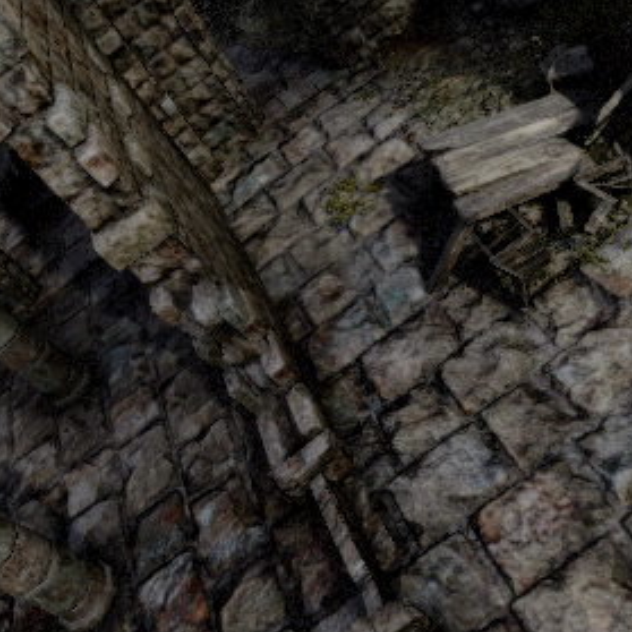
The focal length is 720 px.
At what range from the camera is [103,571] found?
9031mm

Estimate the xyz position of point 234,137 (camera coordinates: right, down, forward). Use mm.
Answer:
(-1464, -3316, 12909)

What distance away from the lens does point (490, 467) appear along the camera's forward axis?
7421 mm

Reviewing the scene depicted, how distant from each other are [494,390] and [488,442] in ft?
1.88

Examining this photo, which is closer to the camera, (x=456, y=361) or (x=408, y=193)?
(x=456, y=361)

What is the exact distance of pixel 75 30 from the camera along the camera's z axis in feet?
32.1

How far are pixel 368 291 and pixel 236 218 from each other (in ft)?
10.9

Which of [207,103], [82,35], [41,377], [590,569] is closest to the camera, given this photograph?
[590,569]

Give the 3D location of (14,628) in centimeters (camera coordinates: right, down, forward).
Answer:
(-347, 349, 954)

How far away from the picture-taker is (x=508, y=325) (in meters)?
8.20

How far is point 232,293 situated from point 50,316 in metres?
6.51

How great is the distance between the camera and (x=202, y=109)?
1235cm

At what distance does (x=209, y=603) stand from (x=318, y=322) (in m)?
3.41

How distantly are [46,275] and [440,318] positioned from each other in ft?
28.0

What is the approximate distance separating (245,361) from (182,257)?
1.41m

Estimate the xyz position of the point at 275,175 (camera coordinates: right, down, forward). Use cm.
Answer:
(-67, -244, 1210)

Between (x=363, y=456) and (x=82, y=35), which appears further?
(x=82, y=35)

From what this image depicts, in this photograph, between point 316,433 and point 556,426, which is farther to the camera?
point 316,433

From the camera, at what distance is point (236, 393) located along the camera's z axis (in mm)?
8244

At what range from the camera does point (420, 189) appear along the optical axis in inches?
402

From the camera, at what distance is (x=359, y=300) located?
9.65 meters

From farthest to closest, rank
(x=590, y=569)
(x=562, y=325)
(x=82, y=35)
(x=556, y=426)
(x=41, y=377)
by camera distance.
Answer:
(x=41, y=377)
(x=82, y=35)
(x=562, y=325)
(x=556, y=426)
(x=590, y=569)

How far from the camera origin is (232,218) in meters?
12.0
